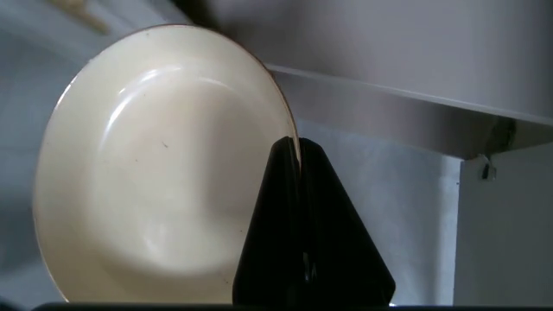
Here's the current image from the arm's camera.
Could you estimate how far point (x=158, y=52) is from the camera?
roughly 0.154 meters
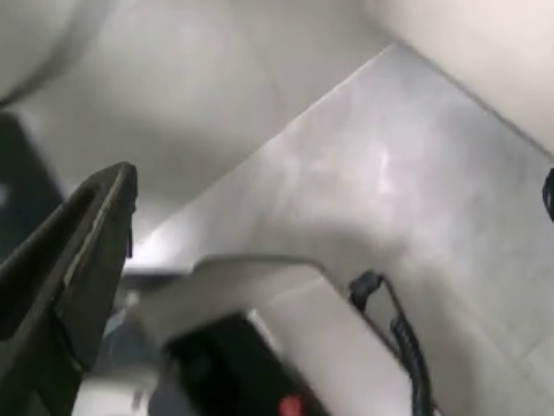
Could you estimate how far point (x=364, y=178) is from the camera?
roughly 0.919 meters
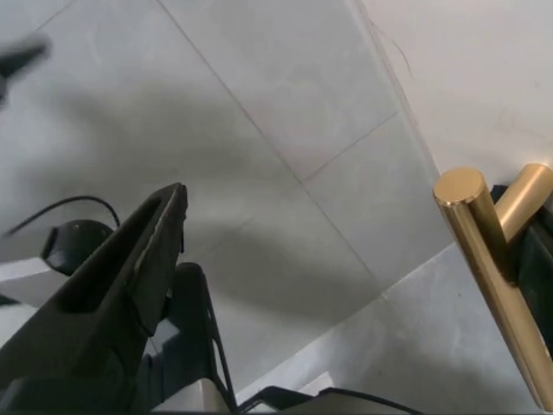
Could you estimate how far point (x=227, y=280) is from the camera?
roughly 0.767 meters
